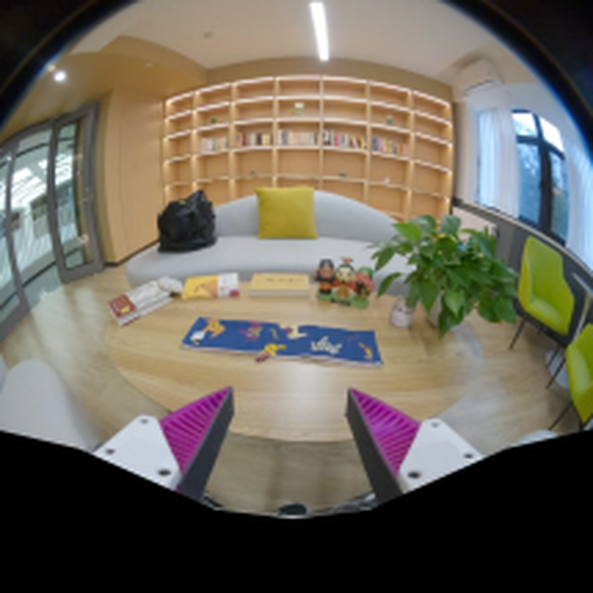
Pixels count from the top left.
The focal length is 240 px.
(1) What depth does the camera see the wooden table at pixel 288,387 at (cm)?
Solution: 46.7
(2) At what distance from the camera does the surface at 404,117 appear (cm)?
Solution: 219.0
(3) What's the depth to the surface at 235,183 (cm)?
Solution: 282.0
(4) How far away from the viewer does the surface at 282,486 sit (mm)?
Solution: 640
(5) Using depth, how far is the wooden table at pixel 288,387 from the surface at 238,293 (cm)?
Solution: 41.5
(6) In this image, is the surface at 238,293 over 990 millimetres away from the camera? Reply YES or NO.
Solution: NO.
